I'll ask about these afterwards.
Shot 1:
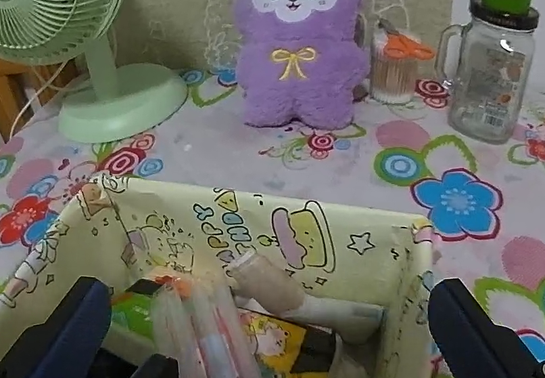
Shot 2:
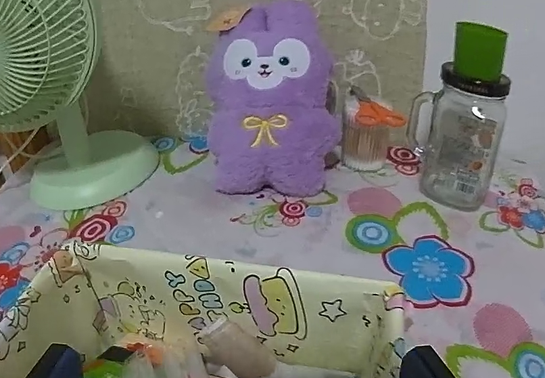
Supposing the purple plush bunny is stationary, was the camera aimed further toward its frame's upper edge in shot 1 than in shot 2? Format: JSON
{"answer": "no"}

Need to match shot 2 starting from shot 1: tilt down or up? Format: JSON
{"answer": "up"}

